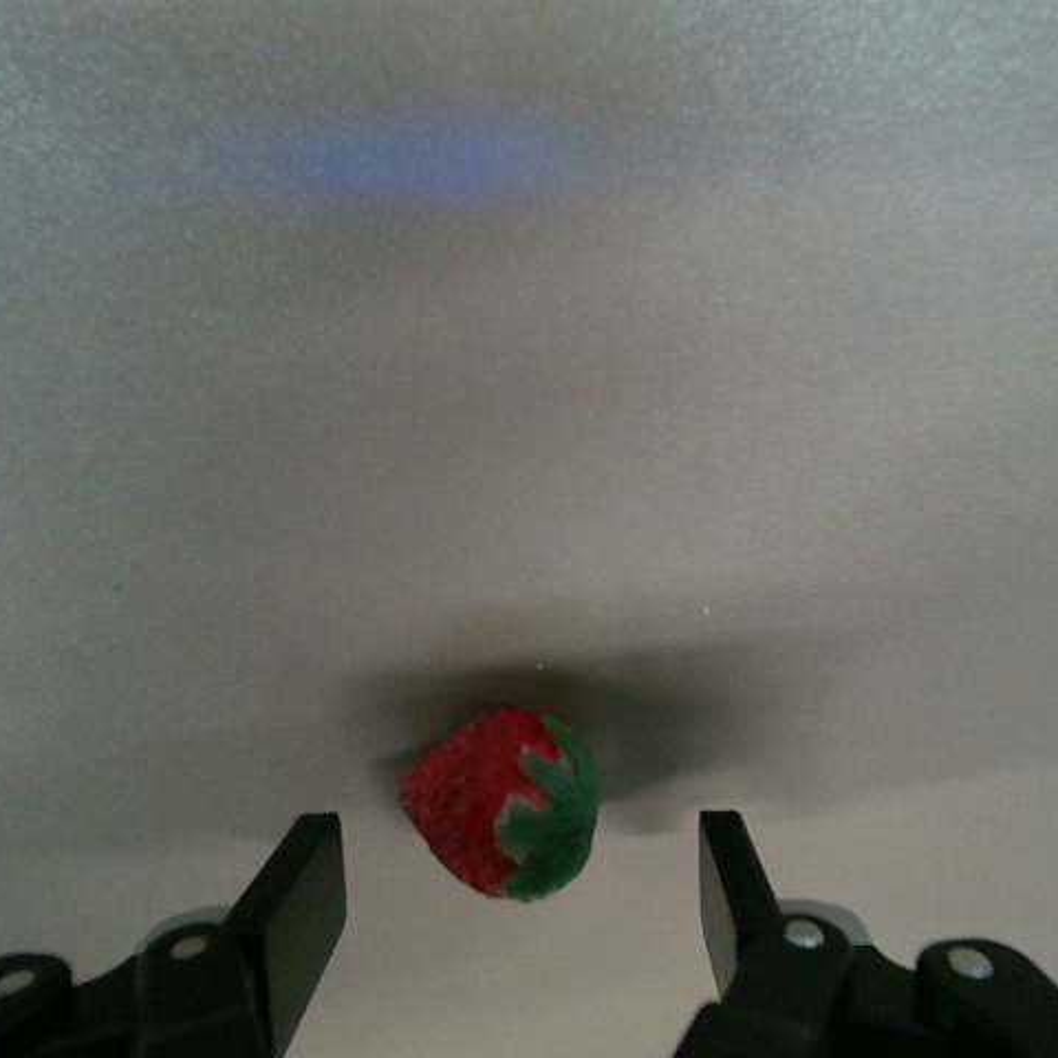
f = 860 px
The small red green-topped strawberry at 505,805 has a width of 3.1 cm.
